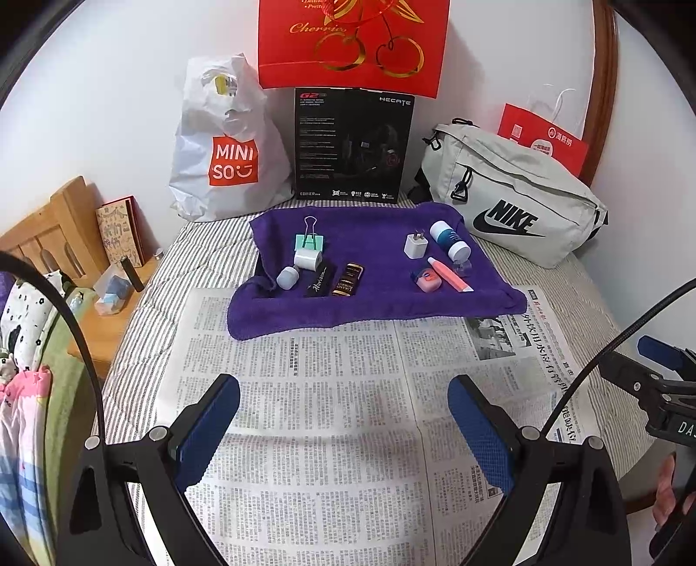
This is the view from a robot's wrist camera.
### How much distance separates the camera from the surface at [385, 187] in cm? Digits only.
50.0

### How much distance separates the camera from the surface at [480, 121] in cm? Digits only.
44.8

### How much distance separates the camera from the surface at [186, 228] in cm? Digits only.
44.8

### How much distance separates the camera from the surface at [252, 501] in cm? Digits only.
17.3

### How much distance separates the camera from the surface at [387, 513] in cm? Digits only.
17.3

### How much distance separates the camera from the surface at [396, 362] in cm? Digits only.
28.3

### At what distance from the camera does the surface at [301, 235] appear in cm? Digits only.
38.9

